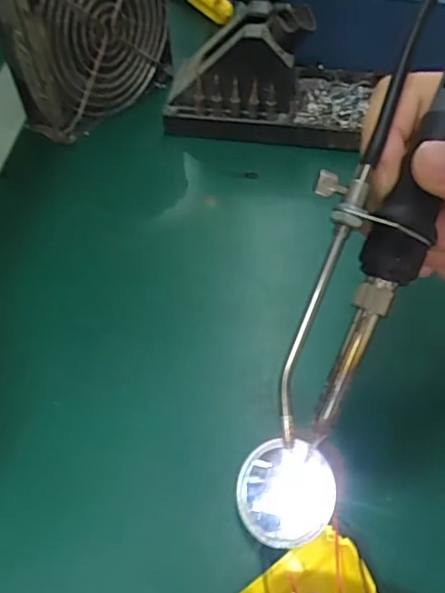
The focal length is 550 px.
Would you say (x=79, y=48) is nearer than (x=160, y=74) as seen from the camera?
Yes

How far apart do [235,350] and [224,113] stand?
0.20m

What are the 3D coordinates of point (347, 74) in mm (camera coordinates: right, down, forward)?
(96, -170, 436)

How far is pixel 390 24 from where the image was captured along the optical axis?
43.4cm

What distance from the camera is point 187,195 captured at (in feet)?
1.40

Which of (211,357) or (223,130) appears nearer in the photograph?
(223,130)

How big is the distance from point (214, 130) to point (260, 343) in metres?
0.19

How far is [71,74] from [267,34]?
133 millimetres

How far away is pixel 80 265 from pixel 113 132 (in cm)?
10.9

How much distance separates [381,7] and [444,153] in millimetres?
303

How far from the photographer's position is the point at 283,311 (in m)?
0.49

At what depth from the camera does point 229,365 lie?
500 mm

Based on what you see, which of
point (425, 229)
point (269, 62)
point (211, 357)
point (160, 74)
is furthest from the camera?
point (211, 357)

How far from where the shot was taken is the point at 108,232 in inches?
17.87

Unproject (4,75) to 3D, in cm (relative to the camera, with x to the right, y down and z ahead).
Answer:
(-15.2, -15.3, 39.5)

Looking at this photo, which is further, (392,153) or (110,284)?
(110,284)

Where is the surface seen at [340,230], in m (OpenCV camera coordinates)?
(0.037, -0.021, 0.176)

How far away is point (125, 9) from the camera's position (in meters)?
0.40

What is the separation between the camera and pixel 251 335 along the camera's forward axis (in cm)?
49.7

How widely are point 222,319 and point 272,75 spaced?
0.20 meters

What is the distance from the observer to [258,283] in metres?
0.47

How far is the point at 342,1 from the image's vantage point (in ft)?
1.38

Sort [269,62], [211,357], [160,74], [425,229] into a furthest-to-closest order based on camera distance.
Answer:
[211,357] > [160,74] > [269,62] > [425,229]
